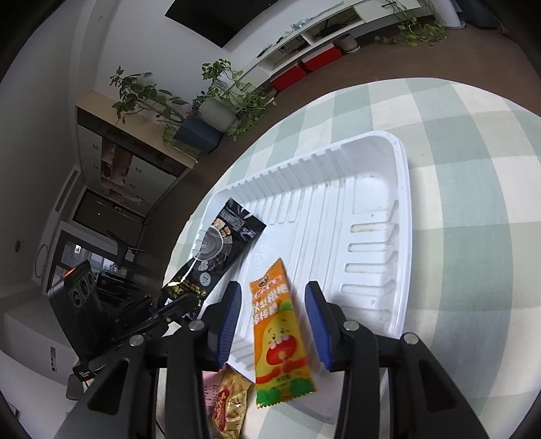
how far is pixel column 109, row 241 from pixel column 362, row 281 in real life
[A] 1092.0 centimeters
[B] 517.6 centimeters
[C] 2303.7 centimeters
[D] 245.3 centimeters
[B] 517.6 centimeters
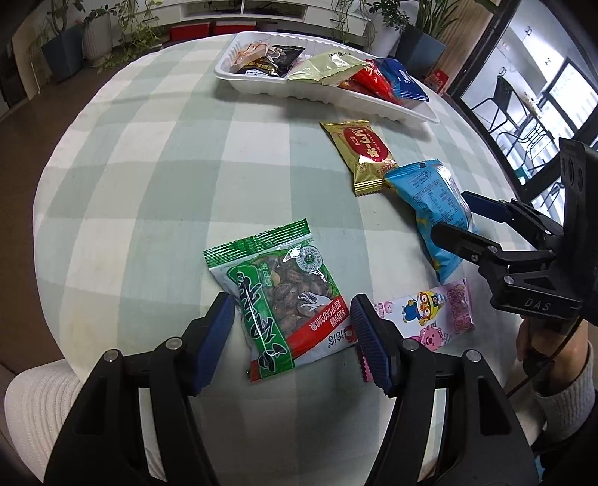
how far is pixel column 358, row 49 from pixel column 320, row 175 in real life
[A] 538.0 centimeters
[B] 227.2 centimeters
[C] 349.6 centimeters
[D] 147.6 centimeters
[B] 227.2 centimeters
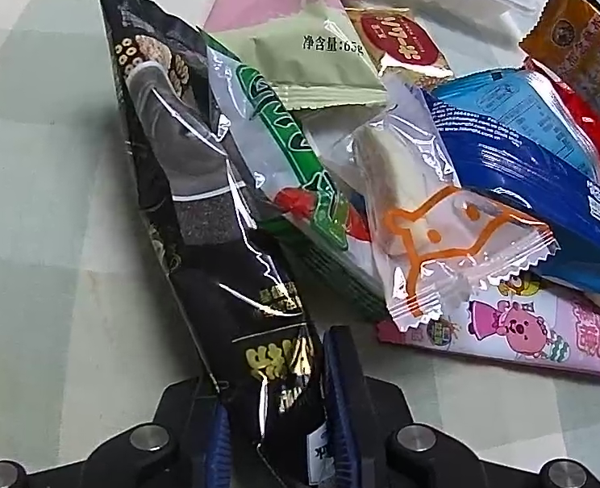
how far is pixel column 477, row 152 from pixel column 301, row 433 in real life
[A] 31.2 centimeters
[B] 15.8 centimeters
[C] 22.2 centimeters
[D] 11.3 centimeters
[D] 11.3 centimeters
